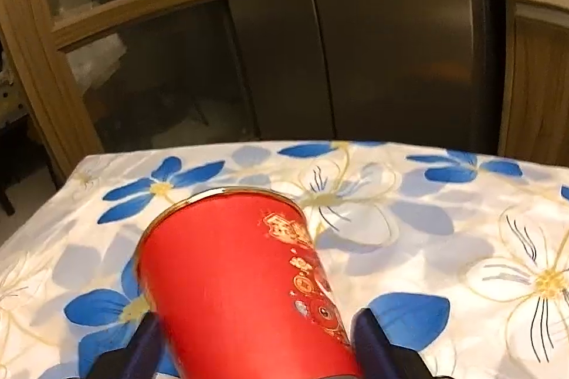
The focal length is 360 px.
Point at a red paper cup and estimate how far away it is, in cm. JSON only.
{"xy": [231, 275], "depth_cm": 11.3}
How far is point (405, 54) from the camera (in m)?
0.588
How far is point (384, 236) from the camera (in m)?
0.186
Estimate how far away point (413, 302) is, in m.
0.149
